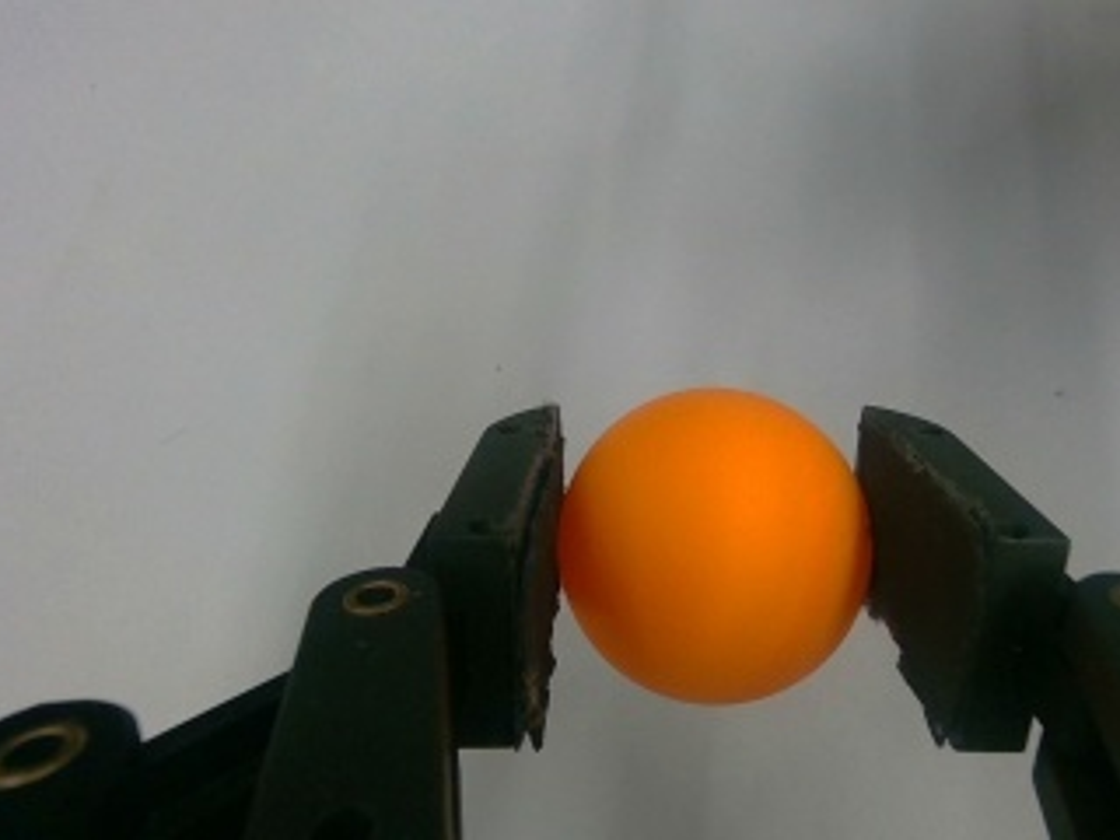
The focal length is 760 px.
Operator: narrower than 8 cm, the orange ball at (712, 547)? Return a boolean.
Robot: True
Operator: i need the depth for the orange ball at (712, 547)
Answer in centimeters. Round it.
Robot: I'd say 7 cm.
